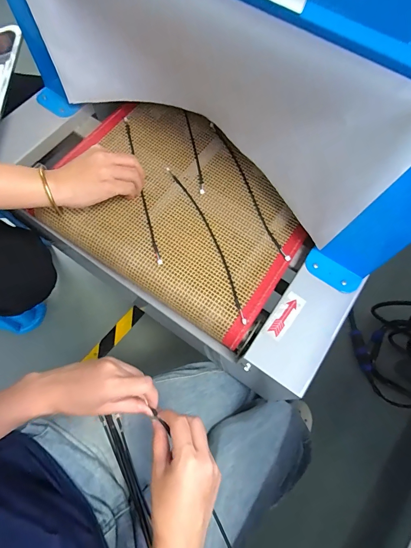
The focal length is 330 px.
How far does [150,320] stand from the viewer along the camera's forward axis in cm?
101.1

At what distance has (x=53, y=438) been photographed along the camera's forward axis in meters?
0.430

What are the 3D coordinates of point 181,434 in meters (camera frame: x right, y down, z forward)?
(-0.023, 0.156, 0.318)

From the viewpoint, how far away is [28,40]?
1.648 feet

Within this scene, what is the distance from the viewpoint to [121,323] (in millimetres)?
1001

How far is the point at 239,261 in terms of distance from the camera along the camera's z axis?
47.6 cm

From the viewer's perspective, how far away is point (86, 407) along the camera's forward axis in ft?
1.090

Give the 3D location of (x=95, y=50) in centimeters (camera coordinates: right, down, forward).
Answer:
(-14.9, -30.2, 44.5)

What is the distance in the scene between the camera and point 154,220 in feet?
1.618

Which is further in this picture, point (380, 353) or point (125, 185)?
point (380, 353)

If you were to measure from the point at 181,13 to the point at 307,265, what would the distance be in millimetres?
334

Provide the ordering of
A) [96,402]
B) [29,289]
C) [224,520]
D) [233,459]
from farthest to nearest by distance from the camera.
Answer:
[29,289] > [233,459] > [224,520] > [96,402]

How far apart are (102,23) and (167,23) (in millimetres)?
90

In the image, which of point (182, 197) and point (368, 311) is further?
point (368, 311)

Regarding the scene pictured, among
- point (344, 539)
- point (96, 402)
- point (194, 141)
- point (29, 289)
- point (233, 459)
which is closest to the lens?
point (96, 402)

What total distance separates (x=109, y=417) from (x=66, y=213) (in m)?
0.303

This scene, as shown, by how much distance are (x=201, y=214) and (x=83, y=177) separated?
174 mm

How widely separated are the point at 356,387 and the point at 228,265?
77.8 centimetres

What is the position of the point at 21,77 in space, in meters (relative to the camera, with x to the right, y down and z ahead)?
(-0.379, -0.404, 0.677)

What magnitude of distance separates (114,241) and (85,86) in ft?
0.793

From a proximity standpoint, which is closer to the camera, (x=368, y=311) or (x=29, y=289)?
(x=29, y=289)

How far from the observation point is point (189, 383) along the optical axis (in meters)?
0.556

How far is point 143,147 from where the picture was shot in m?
0.544
